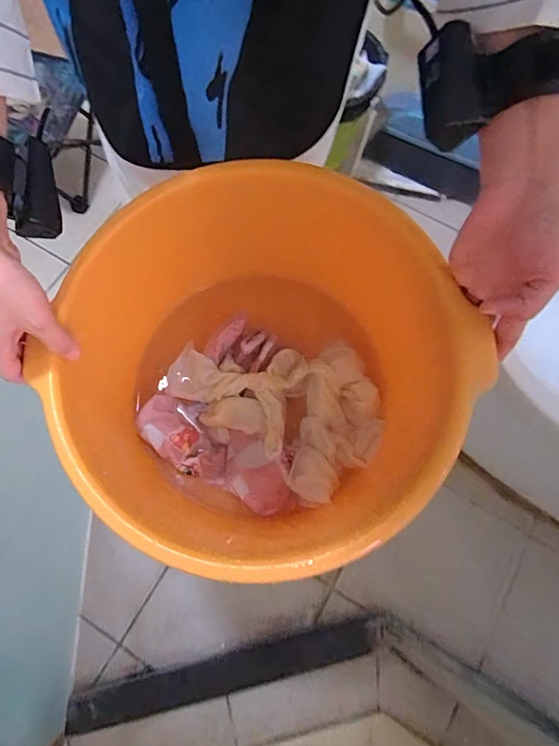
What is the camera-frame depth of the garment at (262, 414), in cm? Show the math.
Opposite edges: (163, 388), (377, 389)
True span parallel to the image plane ≈ 25.7 cm
Span in pixels = √((377 − 163)² + (389 − 388)²) = 214 px
Focal length ≈ 440 px
Distance = focal length × true span / span in pixels = 440 × 25.7 / 214 = 52.8 cm
